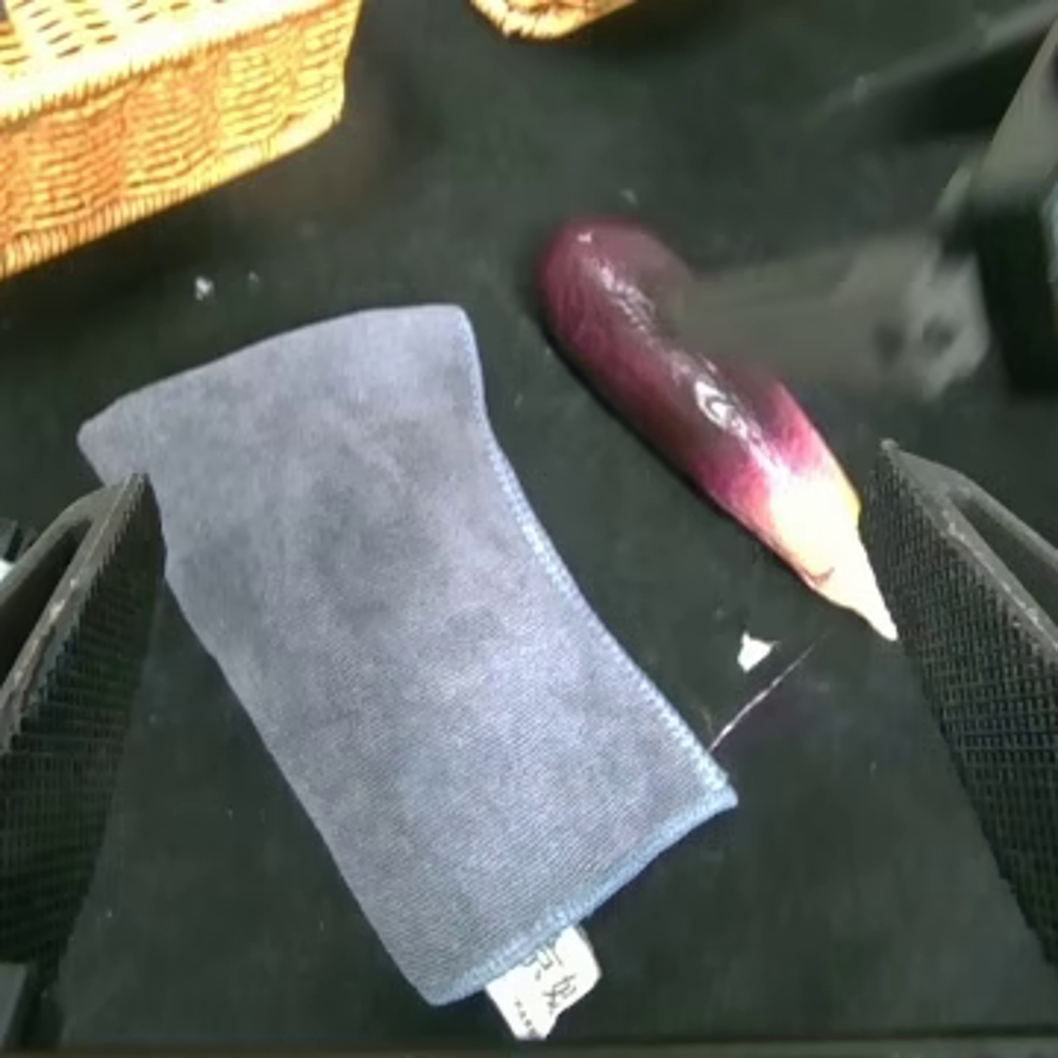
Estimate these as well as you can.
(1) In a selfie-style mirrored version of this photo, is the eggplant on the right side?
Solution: no
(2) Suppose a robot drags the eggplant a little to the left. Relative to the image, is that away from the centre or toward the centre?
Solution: toward the centre
